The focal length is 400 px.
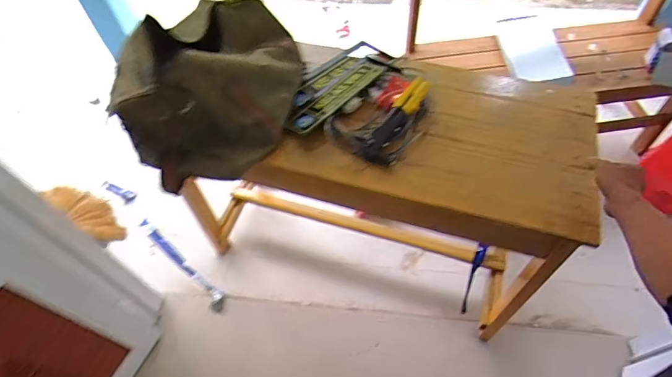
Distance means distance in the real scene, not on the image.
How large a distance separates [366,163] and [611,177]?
455 mm

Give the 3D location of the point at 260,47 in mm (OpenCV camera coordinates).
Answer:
(-181, -338, 969)

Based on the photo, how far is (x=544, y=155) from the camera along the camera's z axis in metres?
0.909

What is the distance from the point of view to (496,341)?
4.545ft

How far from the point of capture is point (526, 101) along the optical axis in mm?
1029

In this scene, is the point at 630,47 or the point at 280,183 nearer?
the point at 280,183

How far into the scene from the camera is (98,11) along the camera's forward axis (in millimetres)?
1989

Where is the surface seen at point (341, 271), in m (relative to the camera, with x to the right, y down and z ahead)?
(0.023, 0.327, 1.584)

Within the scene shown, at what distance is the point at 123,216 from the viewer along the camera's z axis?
1702 mm

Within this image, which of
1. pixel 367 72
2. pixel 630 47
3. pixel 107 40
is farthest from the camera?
pixel 107 40

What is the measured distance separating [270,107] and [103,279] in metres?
0.696

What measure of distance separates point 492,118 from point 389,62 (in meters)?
0.300

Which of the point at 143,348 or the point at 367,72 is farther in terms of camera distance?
the point at 143,348

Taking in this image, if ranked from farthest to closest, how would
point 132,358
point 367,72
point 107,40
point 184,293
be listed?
point 107,40 > point 184,293 > point 132,358 > point 367,72

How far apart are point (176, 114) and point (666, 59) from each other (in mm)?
1711

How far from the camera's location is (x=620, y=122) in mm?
1663

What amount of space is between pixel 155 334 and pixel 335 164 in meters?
0.932

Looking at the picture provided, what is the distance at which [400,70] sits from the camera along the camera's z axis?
106.5 centimetres

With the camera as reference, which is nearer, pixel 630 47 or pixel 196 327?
pixel 196 327

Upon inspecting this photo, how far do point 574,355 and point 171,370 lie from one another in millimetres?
1346

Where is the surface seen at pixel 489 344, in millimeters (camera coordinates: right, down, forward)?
(529, 538, 1389)

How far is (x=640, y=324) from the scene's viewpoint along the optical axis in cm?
140.7

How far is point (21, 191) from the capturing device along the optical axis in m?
0.844
